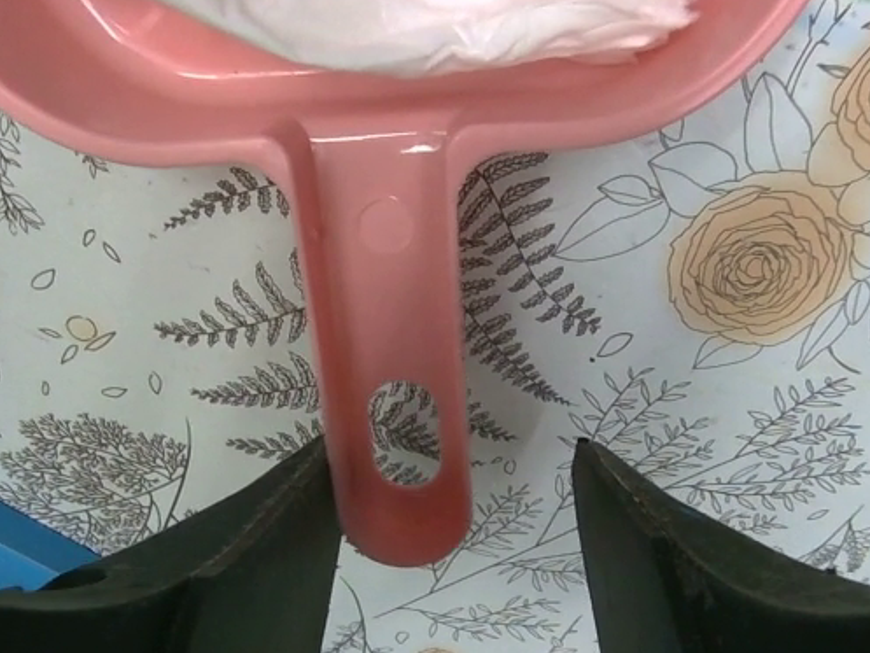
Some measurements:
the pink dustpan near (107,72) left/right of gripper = left
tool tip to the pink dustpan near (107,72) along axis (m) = 0.028
